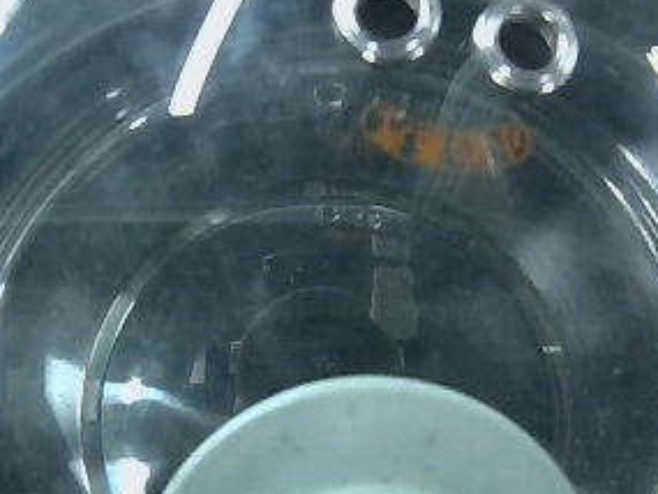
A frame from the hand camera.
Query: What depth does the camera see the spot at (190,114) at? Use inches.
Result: about 7.8 inches
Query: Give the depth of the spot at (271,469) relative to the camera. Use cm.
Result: about 14.9 centimeters
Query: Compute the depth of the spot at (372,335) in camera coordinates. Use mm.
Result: about 199 millimeters
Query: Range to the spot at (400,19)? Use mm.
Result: about 192 millimeters
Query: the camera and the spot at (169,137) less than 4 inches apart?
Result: no
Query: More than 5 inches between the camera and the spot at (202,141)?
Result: yes
